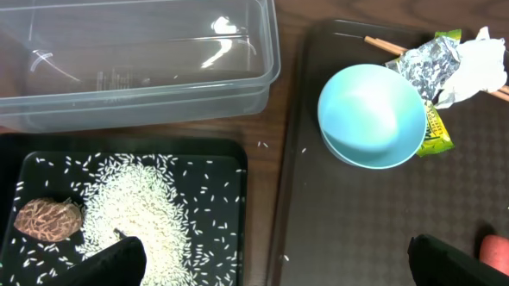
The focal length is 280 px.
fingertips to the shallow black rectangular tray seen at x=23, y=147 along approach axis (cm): 21.0
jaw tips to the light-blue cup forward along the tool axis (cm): 25.5
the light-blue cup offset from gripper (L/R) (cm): right by 11.7
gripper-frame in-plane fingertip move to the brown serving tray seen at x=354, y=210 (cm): right by 8.7, down by 13.0
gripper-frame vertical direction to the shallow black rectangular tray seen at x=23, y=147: down
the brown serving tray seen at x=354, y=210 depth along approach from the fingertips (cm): 18.8
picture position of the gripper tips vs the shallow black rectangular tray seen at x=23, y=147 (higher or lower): lower
